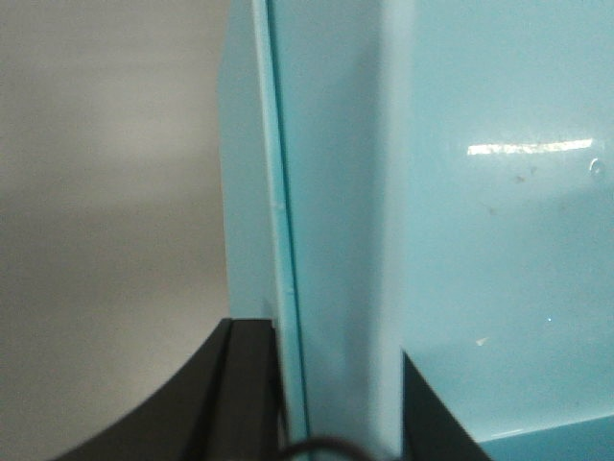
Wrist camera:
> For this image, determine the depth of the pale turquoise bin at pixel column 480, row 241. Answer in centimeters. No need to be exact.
About 18 centimeters.
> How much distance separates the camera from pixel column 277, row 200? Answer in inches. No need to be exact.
The camera is 4 inches from pixel column 277, row 200.
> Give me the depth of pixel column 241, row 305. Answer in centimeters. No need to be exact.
Depth: 21 centimeters.
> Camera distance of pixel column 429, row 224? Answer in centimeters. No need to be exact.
Close to 18 centimeters.
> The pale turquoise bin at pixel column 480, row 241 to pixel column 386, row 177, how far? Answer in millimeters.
Straight line: 132 millimeters.
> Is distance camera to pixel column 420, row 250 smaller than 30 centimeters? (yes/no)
Yes
